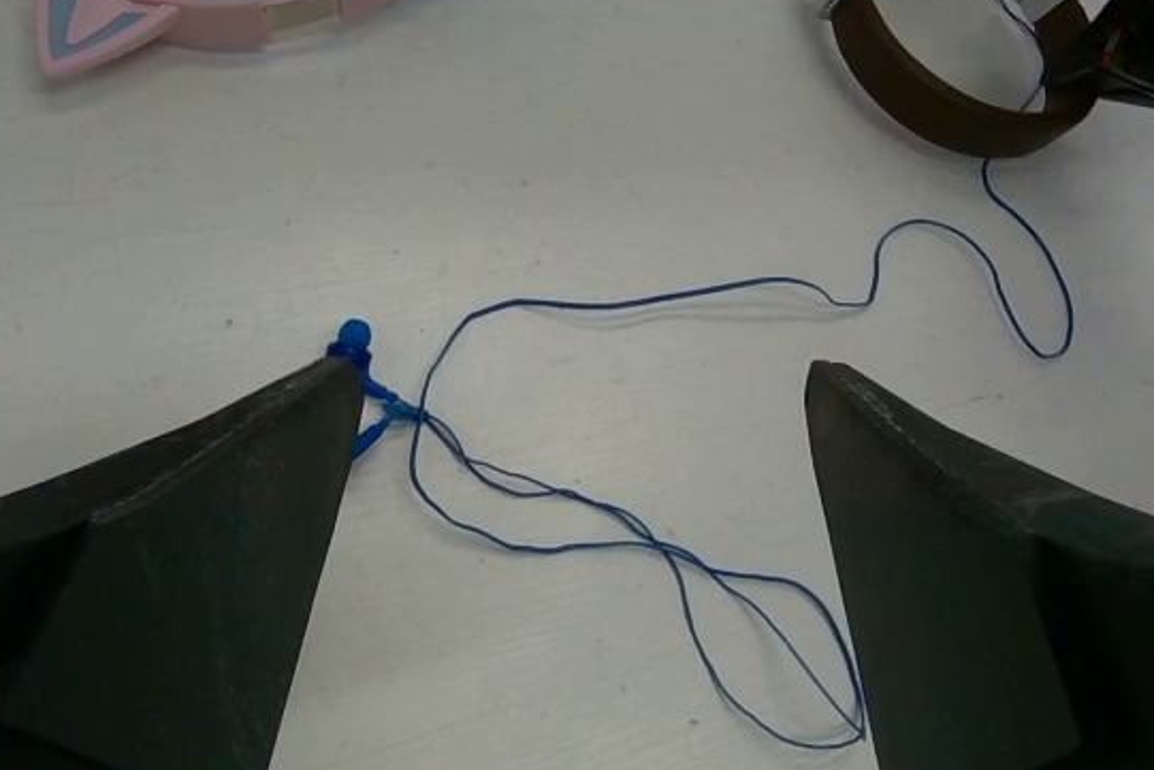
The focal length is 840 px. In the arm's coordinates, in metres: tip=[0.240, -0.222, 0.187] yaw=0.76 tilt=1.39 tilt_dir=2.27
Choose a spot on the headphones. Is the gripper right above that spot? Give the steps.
Headphones: at (941, 86)
Going straight down, the gripper lands at: (428, 553)
Gap right in the picture ≈ 0.223 m
Gap up in the picture ≈ 0.234 m
Picture right, in the arm's axes = (cos(yaw), sin(yaw)) = (cos(0.76), sin(0.76)) = (0.725, 0.689)
Picture up, in the arm's axes = (-sin(yaw), cos(yaw)) = (-0.689, 0.725)
Move = gap right * picture right + gap up * picture up = 0.223 * (0.725, 0.689) + 0.234 * (-0.689, 0.725) = (0.000, 0.323) m
Target = tip + move = (0.240, -0.222) + (0.000, 0.323) = (0.240, 0.101) m
Length of the move = sqrt(0.000^2 + 0.323^2) = 0.323 m
Lined up (within 0.02 m)? 0.323 >= 0.02, so no
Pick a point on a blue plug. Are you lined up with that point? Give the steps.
Blue plug: at (348, 338)
Going straight down, the gripper lands at: (428, 553)
Gap right in the picture ≈ -0.039 m
Gap up in the picture ≈ 0.070 m
Picture right, in the arm's axes = (cos(yaw), sin(yaw)) = (cos(0.76), sin(0.76)) = (0.725, 0.689)
Picture up, in the arm's axes = (-sin(yaw), cos(yaw)) = (-0.689, 0.725)
Move = gap right * picture right + gap up * picture up = -0.039 * (0.725, 0.689) + 0.070 * (-0.689, 0.725) = (-0.077, 0.024) m
Target = tip + move = (0.240, -0.222) + (-0.077, 0.024) = (0.163, -0.198) m
Length of the move = sqrt((-0.077)^2 + 0.024^2) = 0.081 m
Lined up (within 0.02 m)? 0.081 >= 0.02, so no
